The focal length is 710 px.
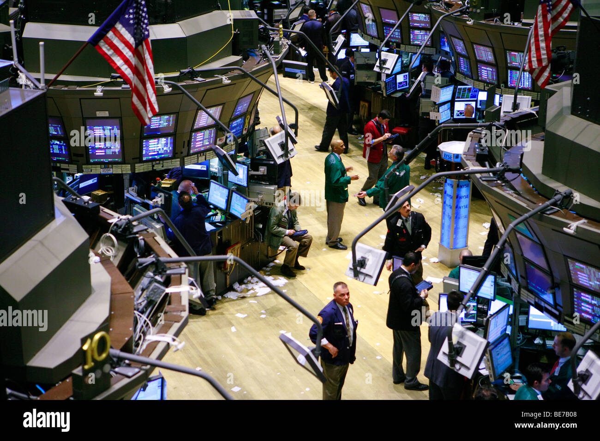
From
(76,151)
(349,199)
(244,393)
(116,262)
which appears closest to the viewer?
(116,262)

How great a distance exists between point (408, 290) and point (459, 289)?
749mm

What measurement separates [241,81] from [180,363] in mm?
4776

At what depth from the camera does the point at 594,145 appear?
22.9 feet

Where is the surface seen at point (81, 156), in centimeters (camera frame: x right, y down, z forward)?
(-341, -100, 1110)

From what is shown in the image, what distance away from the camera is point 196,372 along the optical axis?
4707mm

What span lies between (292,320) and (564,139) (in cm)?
522

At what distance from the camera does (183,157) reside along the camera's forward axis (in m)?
11.9

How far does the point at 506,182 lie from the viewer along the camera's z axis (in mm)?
7957

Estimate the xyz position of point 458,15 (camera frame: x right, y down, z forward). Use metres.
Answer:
(3.22, -4.17, 14.50)

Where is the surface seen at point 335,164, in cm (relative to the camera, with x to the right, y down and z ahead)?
(63, -100, 1271)

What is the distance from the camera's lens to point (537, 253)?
24.9 ft

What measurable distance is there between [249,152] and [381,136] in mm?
3206

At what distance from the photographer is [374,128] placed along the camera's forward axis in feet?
48.1

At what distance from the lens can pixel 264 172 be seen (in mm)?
12336

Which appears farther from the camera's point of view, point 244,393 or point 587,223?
point 244,393

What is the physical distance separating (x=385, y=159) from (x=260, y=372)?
6741 mm

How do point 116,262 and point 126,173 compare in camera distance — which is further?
point 126,173

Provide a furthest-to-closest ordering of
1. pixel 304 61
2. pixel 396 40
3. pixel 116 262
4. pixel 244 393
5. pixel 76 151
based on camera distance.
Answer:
pixel 304 61
pixel 396 40
pixel 76 151
pixel 244 393
pixel 116 262

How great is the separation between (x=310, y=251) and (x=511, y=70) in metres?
5.23

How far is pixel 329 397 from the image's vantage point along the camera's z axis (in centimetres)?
873

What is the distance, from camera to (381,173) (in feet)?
49.9

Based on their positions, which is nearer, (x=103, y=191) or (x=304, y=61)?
(x=103, y=191)
